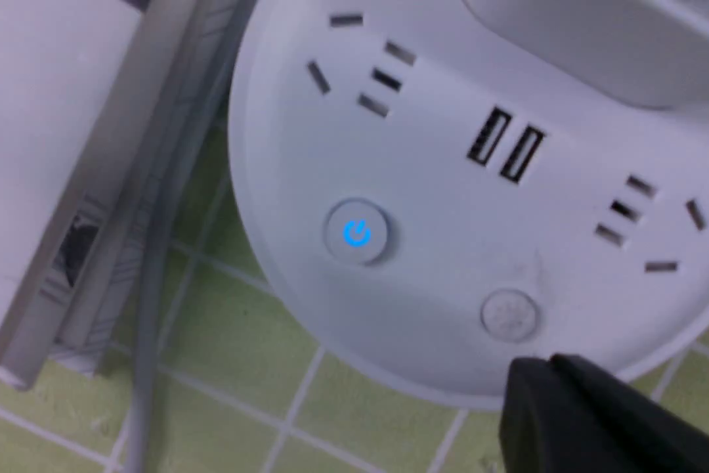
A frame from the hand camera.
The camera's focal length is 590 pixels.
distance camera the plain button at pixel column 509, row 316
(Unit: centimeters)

14.4 cm

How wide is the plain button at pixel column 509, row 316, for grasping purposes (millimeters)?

14 mm

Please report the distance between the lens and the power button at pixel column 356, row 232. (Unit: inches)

5.6 in

